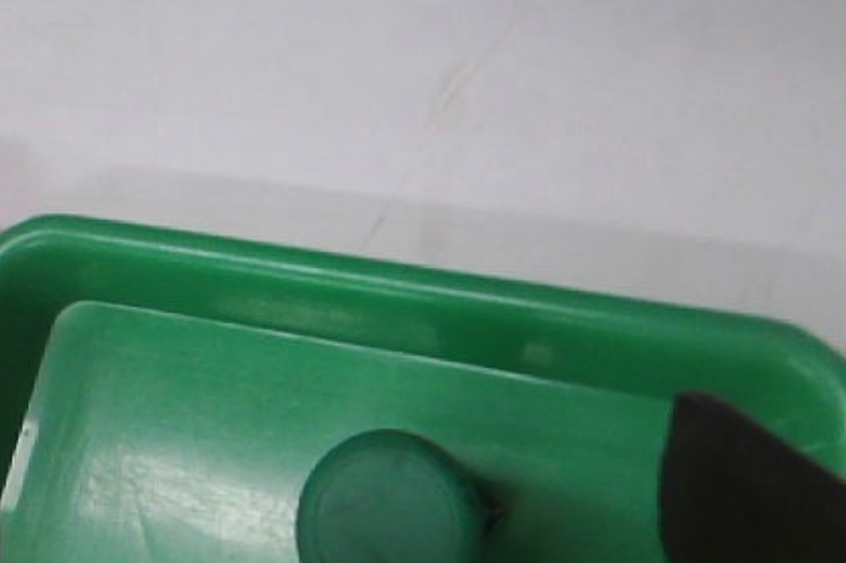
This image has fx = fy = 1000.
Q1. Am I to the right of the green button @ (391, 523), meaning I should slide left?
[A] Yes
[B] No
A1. [B] No

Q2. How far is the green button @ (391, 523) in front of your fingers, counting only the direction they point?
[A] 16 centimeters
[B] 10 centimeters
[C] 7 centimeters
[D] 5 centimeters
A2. [C] 7 centimeters

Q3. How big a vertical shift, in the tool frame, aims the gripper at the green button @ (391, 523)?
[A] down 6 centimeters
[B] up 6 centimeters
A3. [A] down 6 centimeters

